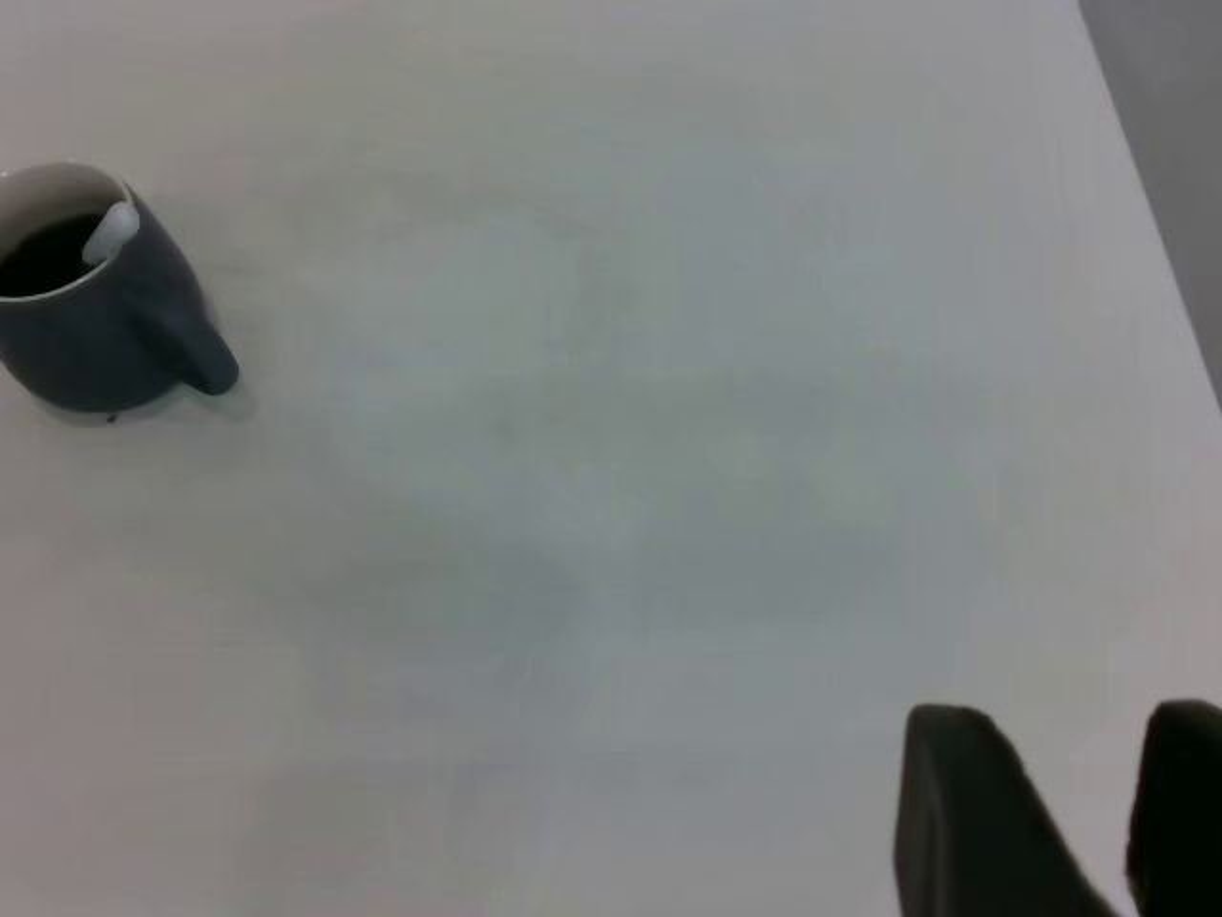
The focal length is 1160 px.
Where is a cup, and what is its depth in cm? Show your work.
Pixel: (86, 344)
Edges: (120, 178), (120, 413)
Size in pixels = 413 - 178 = 235 px
Real size: about 11.2 cm
Depth = focal length * real size / size in pixels = 1160 * 11.2 / 235 = 55.3 cm
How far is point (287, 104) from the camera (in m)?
0.645
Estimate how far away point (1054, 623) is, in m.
0.498
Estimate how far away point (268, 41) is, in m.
0.669
